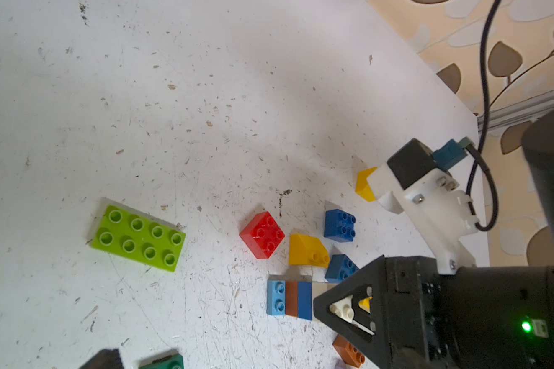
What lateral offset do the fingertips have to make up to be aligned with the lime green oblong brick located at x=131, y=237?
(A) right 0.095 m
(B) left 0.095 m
(B) left 0.095 m
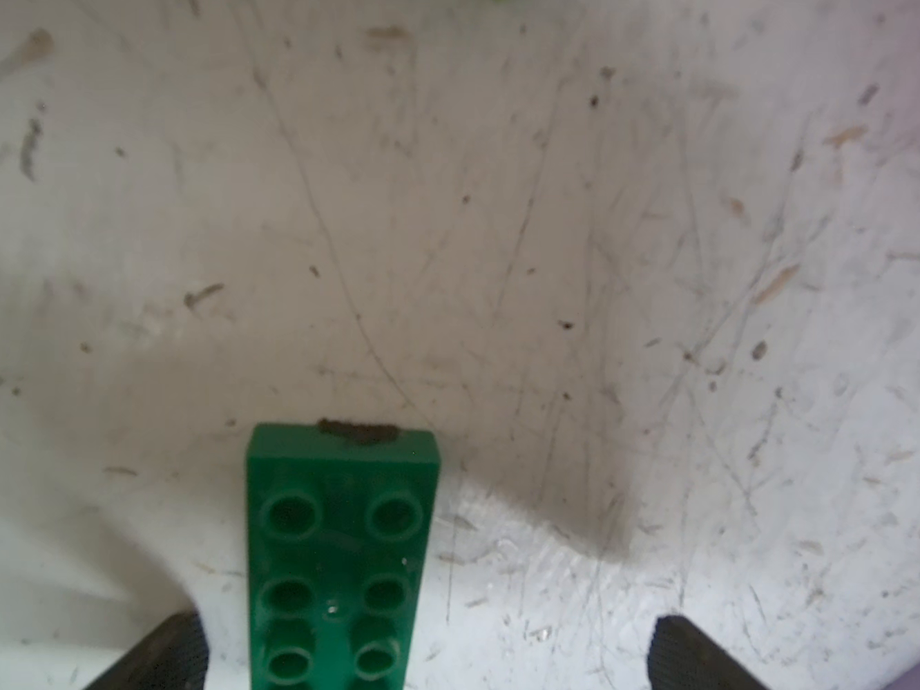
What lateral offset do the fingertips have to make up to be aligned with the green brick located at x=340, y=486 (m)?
Left 0.014 m
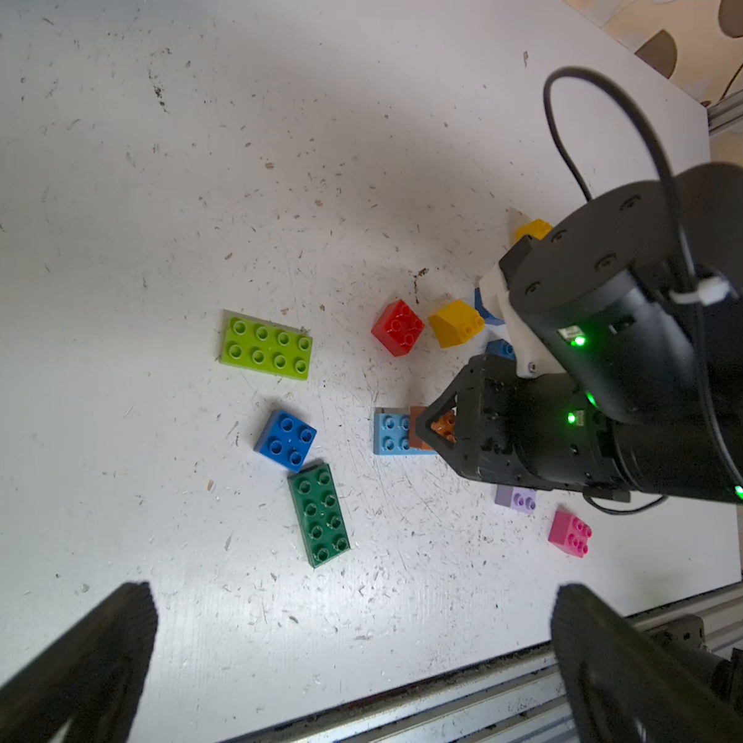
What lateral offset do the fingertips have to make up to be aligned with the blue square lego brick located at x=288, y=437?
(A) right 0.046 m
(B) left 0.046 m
(B) left 0.046 m
